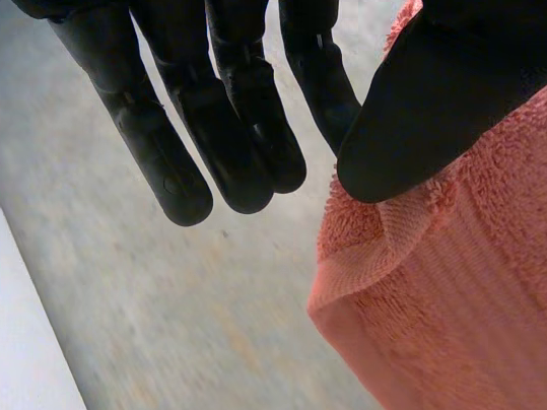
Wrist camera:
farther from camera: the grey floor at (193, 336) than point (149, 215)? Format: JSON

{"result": false}

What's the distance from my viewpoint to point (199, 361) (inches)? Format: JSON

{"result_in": 21.2}

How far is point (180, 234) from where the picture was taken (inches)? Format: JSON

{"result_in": 24.9}

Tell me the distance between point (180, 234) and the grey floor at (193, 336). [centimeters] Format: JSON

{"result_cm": 16.0}

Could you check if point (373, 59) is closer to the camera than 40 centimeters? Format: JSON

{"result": false}

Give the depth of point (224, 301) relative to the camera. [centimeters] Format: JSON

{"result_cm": 56.6}

